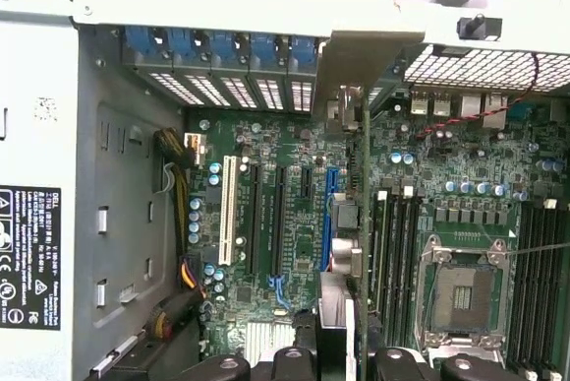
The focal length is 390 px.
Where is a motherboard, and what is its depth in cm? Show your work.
Position in the image: (457, 189)
Endpoints: (189, 236), (568, 233)
Size in the image = sqrt((568 - 189)^2 + (236 - 233)^2) = 379 px
Real size: about 31.3 cm
Distance from the camera = focal length * real size / size in the image = 390 * 31.3 / 379 = 32.2 cm
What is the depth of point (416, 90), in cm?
29.0
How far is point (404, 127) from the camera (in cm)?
30.3
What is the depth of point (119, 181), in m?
0.212
